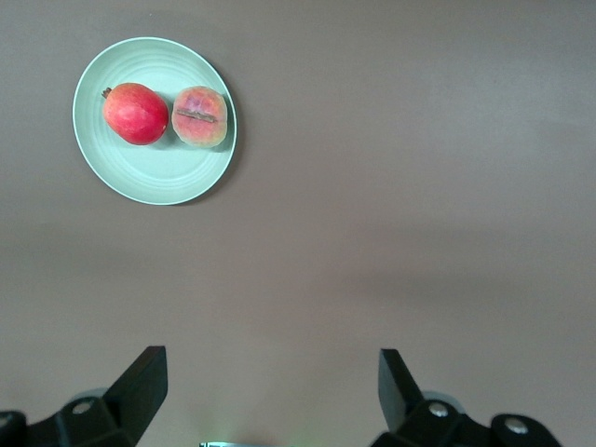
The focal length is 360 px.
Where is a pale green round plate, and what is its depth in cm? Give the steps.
Pixel: (169, 171)
Opposite edges: (154, 37), (154, 204)
Size in the image = 204 − 37 = 167 px
Physical size ≈ 22.7 cm
Distance from the camera = focal length × physical size ÷ size in the image = 360 × 22.7 ÷ 167 = 48.9 cm
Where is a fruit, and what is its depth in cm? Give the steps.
Pixel: (135, 112)
Opposite edges: (135, 83), (135, 144)
Size in the image = 144 − 83 = 61 px
Physical size ≈ 7.8 cm
Distance from the camera = focal length × physical size ÷ size in the image = 360 × 7.8 ÷ 61 = 46.0 cm
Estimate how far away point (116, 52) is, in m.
0.480
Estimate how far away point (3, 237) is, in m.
0.561
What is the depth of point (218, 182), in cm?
54.5
